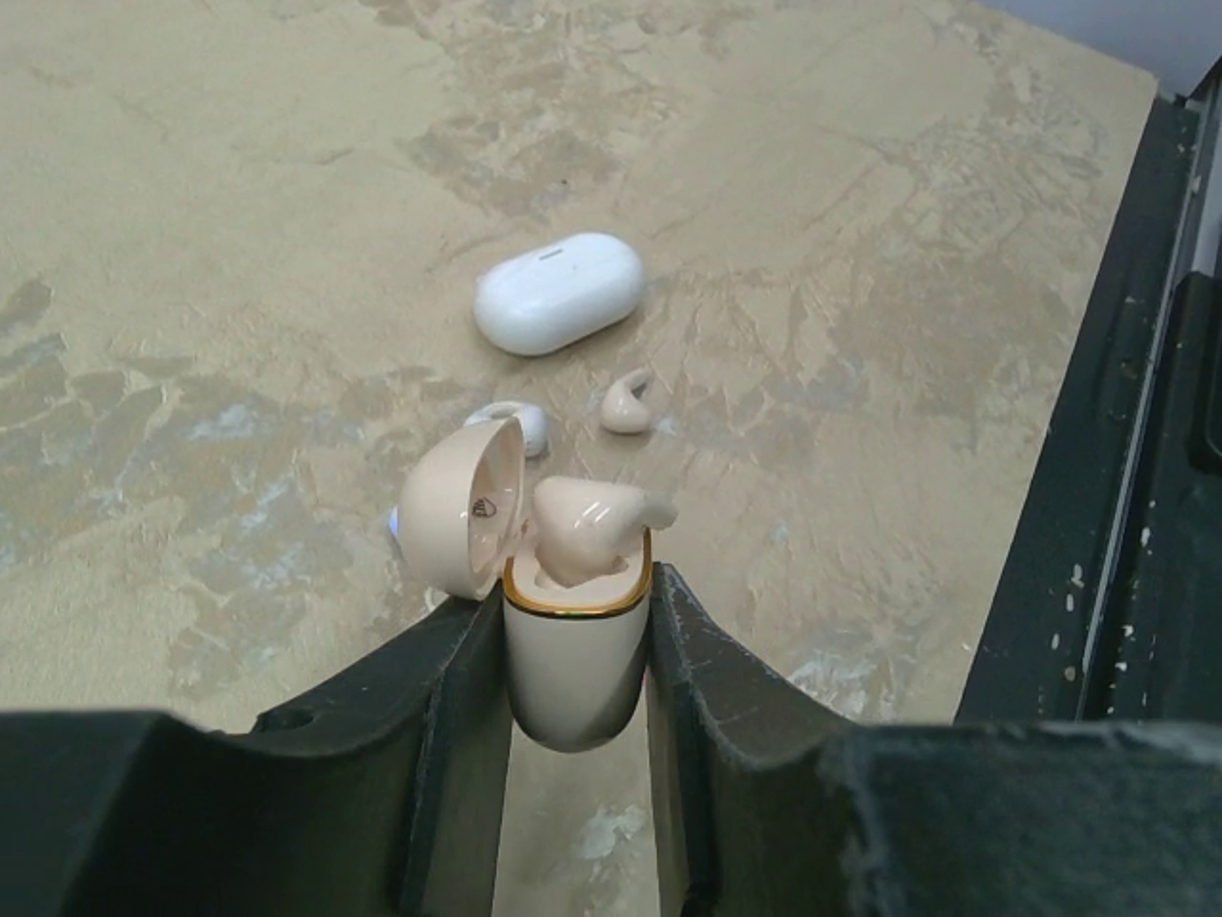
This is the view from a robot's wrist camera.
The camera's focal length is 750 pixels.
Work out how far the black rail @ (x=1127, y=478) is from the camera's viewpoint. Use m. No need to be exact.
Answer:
0.29 m
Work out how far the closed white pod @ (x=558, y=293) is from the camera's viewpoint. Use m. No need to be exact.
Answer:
0.26 m
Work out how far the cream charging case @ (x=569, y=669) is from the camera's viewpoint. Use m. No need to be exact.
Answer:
0.11 m
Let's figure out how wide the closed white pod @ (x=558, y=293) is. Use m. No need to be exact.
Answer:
0.04 m
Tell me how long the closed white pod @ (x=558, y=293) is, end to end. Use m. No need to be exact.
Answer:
0.07 m
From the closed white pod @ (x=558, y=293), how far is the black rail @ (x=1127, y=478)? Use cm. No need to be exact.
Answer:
23 cm
